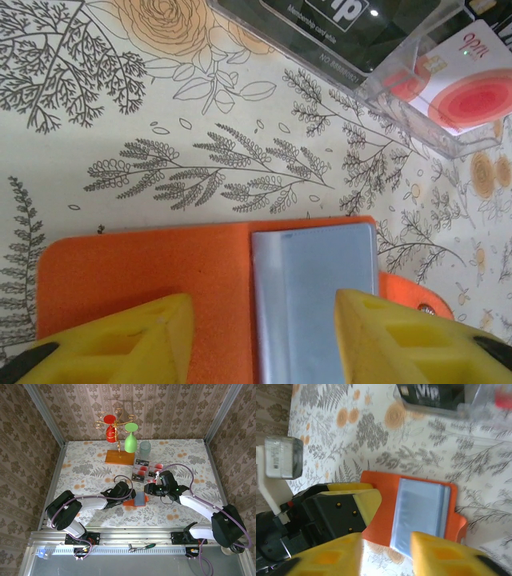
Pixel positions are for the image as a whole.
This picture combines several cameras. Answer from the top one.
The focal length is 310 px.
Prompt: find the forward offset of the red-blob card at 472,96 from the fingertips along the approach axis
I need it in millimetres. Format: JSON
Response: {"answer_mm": 124}

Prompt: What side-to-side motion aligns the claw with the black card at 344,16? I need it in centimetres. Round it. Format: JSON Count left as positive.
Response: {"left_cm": -4}

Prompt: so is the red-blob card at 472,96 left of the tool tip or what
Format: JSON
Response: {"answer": false}

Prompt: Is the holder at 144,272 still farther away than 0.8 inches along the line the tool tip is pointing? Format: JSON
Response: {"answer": false}

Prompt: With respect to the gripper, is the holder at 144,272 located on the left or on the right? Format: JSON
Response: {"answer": "left"}

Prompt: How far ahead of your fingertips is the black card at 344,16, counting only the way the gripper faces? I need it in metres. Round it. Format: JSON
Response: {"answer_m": 0.09}

